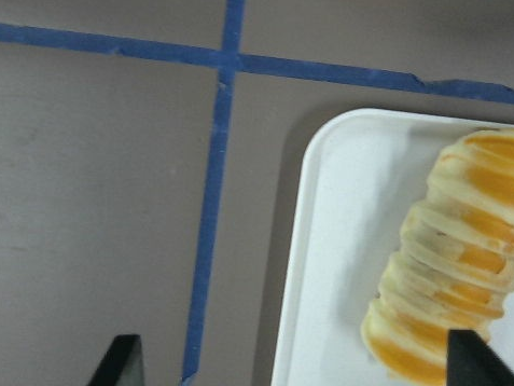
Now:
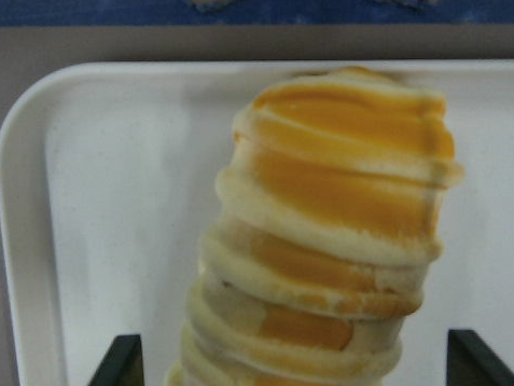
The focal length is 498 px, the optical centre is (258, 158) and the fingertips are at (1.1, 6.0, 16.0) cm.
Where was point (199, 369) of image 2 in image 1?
[416, 279]
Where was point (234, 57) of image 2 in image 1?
[442, 114]
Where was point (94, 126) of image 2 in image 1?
[354, 142]
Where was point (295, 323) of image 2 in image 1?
[478, 256]
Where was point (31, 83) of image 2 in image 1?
[338, 114]
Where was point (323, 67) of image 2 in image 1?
[496, 126]
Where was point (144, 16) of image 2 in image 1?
[393, 85]
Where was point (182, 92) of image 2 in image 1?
[408, 129]
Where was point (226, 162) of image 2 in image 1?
[428, 171]
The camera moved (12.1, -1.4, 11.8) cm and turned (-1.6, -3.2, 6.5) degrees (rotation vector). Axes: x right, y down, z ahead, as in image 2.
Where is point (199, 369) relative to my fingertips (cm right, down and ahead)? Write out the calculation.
Match in image 1: (416, 279)
Lens distortion: small
Without the rotation = (416, 279) rotated by (1.6, 3.2, -6.5) degrees = (458, 246)
Shift in x = 458 − 199 = 259 px
Pixels from centre = 458 − 258 = 200 px
Depth = (focal length × move right − pixels from centre × move ahead) / shift = (498 × 12.1 − 200 × 11.8) / 259 = (6025.8 − 2360) / 259 = 3665.8 / 259 = 14.2 cm
Right of the camera = (x − centre x) × depth / focal length = (199 − 258) × 14.2 / 498 = -1.7 cm
Down from the camera = (y − centre y) × depth / focal length = (369 − 158) × 14.2 / 498 = 6.0 cm
Offset = (right, down, depth) − fingertips = (-1.7, 6.0, 14.2) − (1.1, 6.0, 16.0) = (-2.8, 0.0, -1.8) cm
Between the fingers? maybe
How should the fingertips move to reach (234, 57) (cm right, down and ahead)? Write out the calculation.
Match in image 1: (442, 114)
Lens distortion: small
Without the rotation = (442, 114) rotated by (1.6, 3.2, -6.5) degrees = (468, 76)
Shift in x = 468 − 234 = 234 px
Pixels from centre = 468 − 258 = 210 px
Depth = (focal length × move right − pixels from centre × move ahead) / shift = (498 × 12.1 − 210 × 11.8) / 234 = (6025.8 − 2478) / 234 = 3547.8 / 234 = 15.2 cm
Right of the camera = (x − centre x) × depth / focal length = (234 − 258) × 15.2 / 498 = -0.7 cm
Down from the camera = (y − centre y) × depth / focal length = (57 − 158) × 15.2 / 498 = -3.1 cm
Offset = (right, down, depth) − fingertips = (-0.7, -3.1, 15.2) − (1.1, 6.0, 16.0) = (-1.8, -9.1, -0.8) cm
Between the fingers? no
